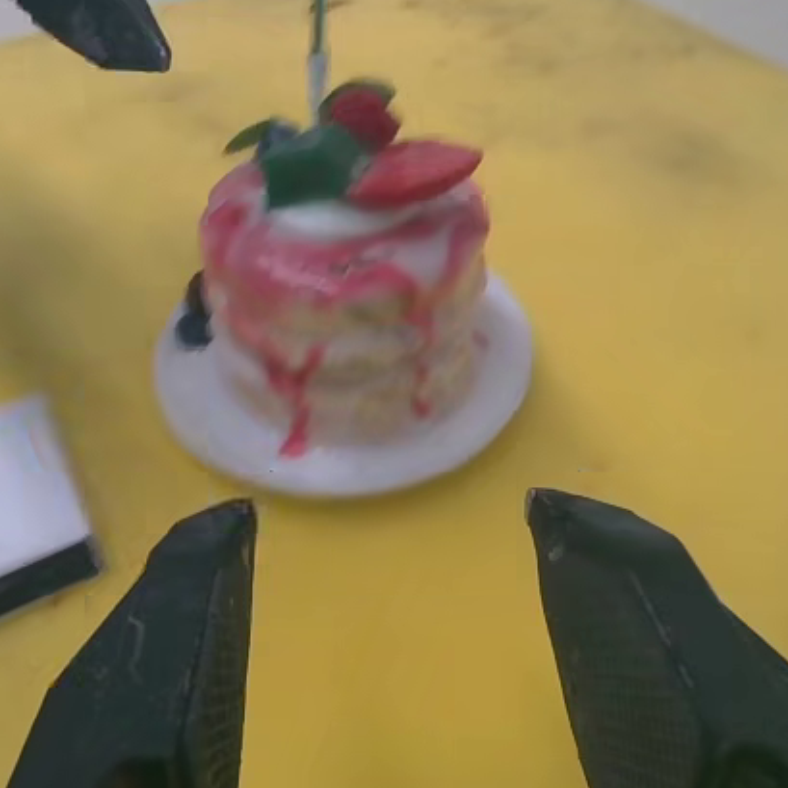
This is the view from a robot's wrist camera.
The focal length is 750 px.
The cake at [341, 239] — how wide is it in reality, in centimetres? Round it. Looks like 8 cm.
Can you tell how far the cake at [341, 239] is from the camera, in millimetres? Approximately 184 mm.
